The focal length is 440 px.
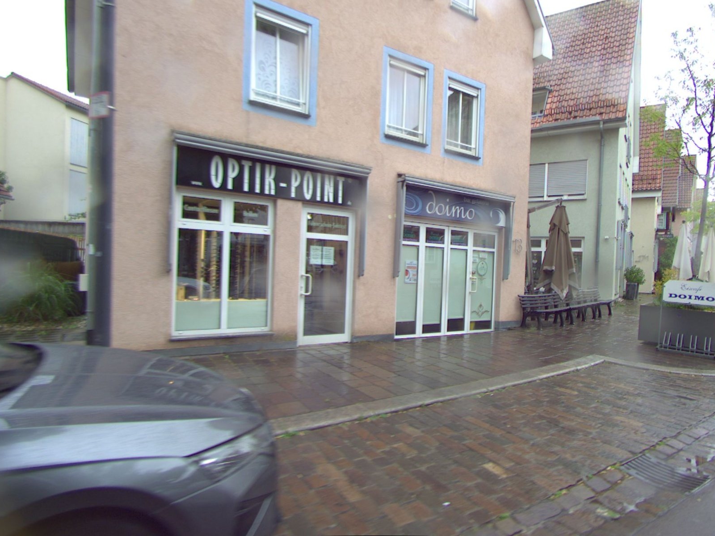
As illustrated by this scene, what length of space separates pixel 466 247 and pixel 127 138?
653 cm

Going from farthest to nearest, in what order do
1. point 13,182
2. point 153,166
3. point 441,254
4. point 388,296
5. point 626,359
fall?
1. point 13,182
2. point 441,254
3. point 388,296
4. point 626,359
5. point 153,166

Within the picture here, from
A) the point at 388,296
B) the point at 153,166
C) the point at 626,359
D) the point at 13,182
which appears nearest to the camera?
the point at 153,166

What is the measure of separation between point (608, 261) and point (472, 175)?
928 centimetres

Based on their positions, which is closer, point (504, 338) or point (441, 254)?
point (441, 254)

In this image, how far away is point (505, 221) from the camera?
982cm

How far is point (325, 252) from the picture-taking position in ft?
24.8

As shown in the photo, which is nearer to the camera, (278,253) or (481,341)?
(278,253)

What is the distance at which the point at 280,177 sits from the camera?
6.99m

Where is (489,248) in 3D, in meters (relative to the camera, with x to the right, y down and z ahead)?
(3.04, -0.42, 9.98)

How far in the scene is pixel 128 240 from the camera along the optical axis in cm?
590

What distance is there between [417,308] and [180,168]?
4.89 meters

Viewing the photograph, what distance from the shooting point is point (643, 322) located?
8462 mm

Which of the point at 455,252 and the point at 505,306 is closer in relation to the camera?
the point at 455,252

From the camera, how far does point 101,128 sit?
12.5 ft

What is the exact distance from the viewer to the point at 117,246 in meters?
5.85

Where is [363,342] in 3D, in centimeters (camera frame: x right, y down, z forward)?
(12, 128, 788)

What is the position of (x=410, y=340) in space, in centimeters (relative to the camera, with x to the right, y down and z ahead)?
(101, 131, 817)

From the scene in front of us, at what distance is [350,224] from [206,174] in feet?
8.37

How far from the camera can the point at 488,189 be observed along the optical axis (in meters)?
9.31

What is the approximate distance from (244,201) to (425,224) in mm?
3665

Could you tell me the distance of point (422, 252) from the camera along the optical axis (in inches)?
345

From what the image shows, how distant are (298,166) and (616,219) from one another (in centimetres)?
1385
